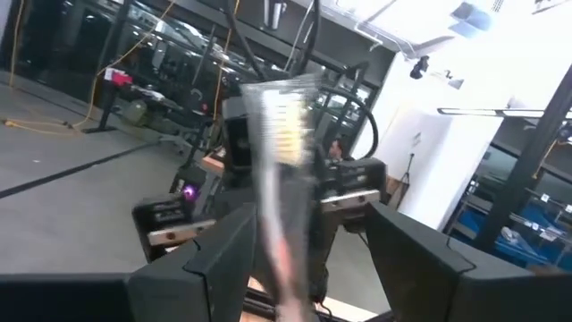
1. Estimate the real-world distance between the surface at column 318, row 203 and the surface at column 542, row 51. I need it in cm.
about 392.5 centimeters
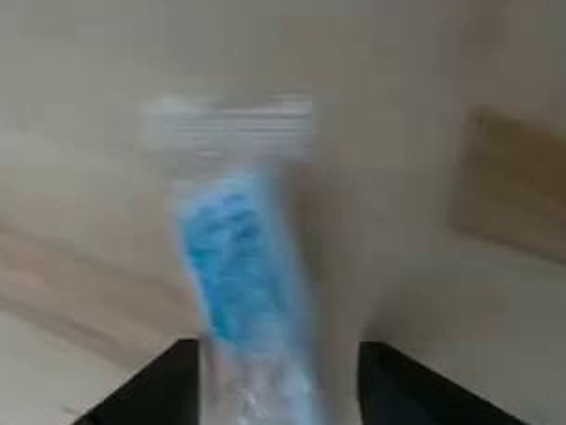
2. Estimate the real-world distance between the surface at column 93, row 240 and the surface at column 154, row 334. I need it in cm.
about 2.4 centimeters
